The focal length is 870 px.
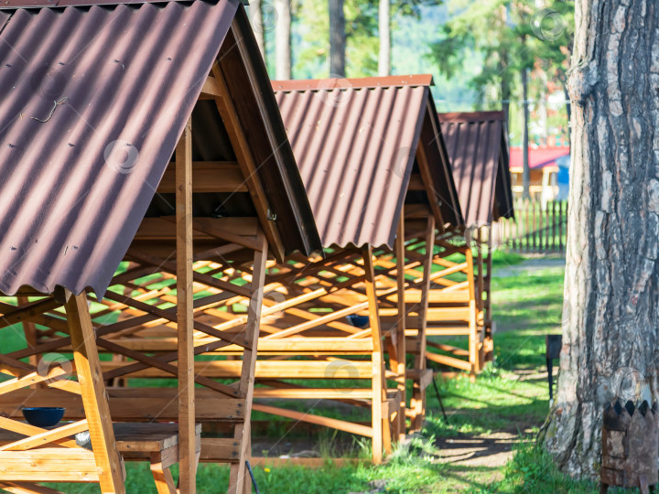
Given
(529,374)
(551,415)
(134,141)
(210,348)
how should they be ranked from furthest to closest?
(529,374) > (551,415) > (210,348) > (134,141)

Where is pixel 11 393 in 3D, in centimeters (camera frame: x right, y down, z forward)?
(-242, 112, 663)

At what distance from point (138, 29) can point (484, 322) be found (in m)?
11.7

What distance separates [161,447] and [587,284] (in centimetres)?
410

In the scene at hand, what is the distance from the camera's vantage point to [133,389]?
7105 mm

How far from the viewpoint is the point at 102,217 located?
3.81 metres

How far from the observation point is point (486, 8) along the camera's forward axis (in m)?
35.7

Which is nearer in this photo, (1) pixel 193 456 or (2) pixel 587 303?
(1) pixel 193 456

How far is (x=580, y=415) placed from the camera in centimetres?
733

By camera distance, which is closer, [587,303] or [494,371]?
[587,303]

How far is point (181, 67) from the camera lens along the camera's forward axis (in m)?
4.54

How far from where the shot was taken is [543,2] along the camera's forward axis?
34559mm

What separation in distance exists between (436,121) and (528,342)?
26.1ft

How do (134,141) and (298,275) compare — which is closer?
(134,141)

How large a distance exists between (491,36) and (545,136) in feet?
115

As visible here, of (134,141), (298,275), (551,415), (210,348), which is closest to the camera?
(134,141)

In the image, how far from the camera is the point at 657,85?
709 cm

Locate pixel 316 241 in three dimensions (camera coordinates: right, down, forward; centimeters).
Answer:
(-10, -4, 677)

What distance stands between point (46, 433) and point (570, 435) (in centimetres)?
455

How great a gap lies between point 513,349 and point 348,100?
8081 millimetres

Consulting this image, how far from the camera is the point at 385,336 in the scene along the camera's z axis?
9609mm

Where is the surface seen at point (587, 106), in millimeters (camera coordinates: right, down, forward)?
(2149, -1172, 7316)

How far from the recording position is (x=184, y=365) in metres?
4.98
